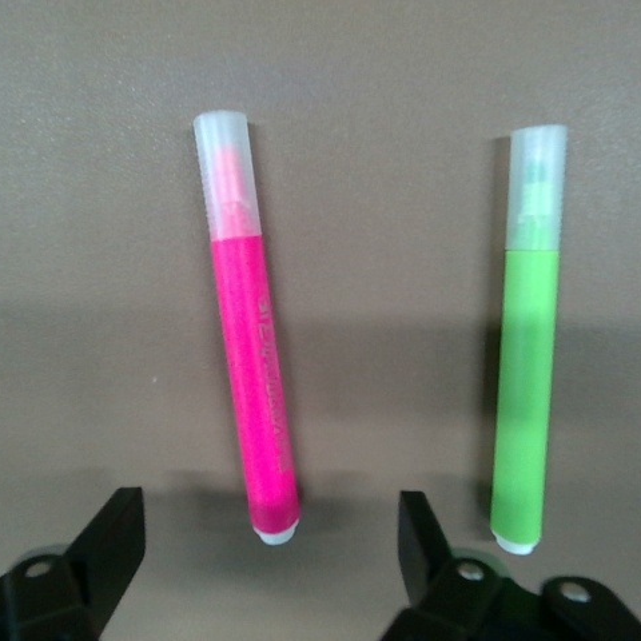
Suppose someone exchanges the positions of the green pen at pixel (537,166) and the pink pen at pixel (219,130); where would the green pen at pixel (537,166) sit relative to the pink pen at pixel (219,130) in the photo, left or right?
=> left
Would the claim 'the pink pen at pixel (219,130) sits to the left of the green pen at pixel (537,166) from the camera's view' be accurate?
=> yes
